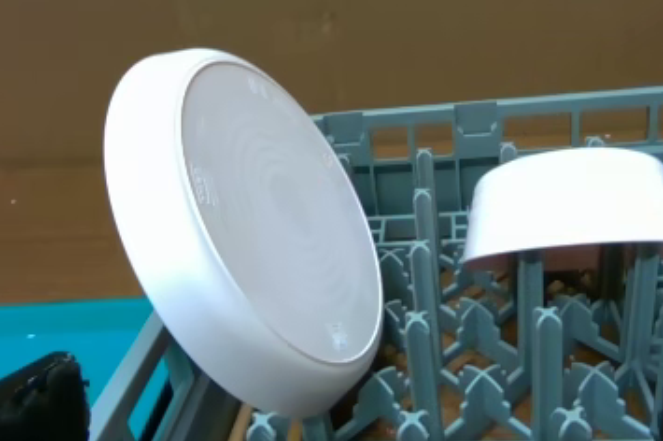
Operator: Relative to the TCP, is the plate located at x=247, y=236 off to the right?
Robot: no
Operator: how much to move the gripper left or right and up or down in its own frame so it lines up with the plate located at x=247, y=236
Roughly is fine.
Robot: The gripper should go 5 centimeters left and 6 centimeters down.
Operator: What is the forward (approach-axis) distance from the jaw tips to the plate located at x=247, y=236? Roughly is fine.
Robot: 14 centimeters along the approach axis.
